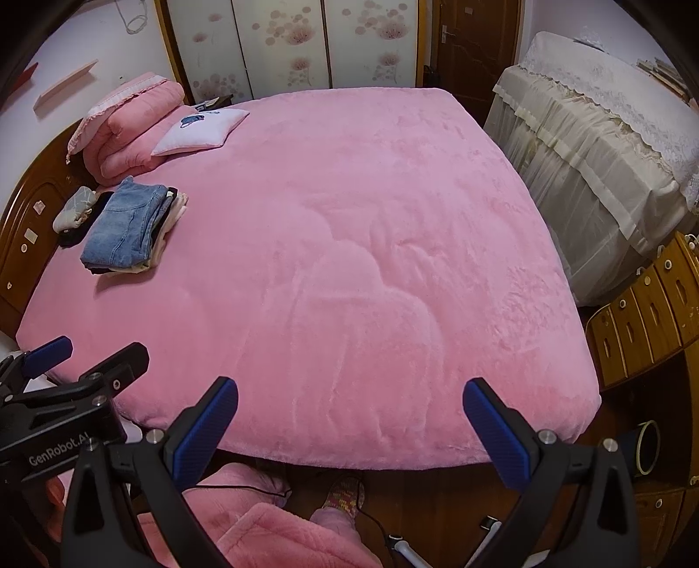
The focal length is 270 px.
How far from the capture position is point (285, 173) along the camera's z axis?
28.31 inches

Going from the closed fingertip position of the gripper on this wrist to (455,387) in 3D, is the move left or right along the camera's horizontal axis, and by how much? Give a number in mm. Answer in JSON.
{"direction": "right", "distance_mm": 166}

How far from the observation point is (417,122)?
873mm

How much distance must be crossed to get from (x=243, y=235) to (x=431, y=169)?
0.541 m

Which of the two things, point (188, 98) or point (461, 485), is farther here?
point (188, 98)

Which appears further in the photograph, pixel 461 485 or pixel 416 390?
pixel 461 485

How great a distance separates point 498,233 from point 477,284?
16.9 cm

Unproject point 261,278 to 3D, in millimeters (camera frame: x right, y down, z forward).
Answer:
(-183, -45, 525)

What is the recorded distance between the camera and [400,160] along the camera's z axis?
2.334 ft

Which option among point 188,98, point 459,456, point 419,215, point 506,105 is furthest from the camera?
point 188,98

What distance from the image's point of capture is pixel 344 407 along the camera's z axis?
0.393 meters

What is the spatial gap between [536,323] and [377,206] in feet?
1.435

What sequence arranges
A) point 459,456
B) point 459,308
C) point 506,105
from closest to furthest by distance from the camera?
point 459,456, point 459,308, point 506,105

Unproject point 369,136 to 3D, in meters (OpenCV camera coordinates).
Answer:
(0.067, -0.574, 0.813)

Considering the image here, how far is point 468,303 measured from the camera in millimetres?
460

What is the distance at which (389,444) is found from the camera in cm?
37.5

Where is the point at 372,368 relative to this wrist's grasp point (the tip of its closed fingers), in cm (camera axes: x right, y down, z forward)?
(3.4, 7.2, 28.9)

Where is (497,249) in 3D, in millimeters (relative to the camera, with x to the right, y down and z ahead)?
(321, -111, 514)

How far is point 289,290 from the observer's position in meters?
0.503

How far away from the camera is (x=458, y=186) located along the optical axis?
626 millimetres

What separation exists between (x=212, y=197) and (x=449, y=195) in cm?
68.3

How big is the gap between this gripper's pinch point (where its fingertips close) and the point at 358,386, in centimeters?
29.4

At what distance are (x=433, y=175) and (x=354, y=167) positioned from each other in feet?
0.739

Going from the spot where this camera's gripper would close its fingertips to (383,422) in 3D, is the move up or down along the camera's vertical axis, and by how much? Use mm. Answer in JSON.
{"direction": "down", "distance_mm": 152}

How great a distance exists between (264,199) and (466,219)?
51.9cm

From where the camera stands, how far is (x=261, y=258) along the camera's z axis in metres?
0.551

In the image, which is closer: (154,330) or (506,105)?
(154,330)
